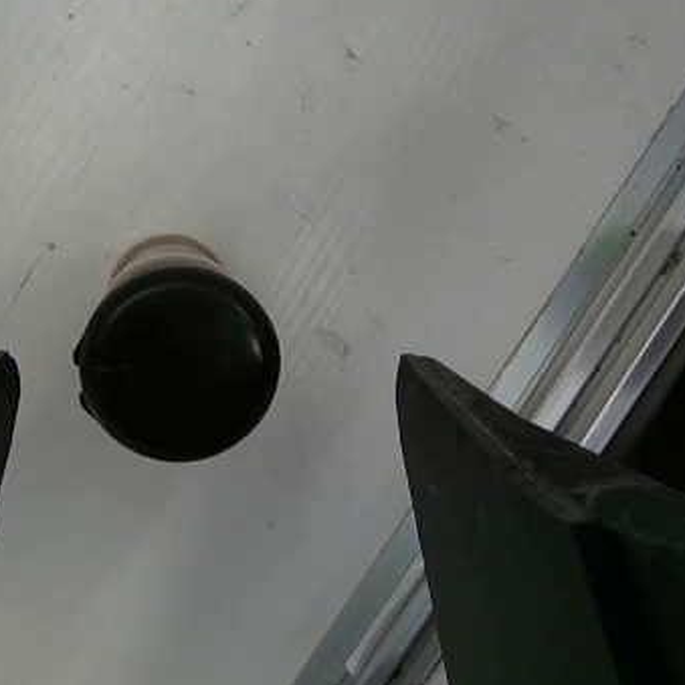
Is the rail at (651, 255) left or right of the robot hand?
Right.
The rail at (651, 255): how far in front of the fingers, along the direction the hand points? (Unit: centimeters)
10.6 cm.
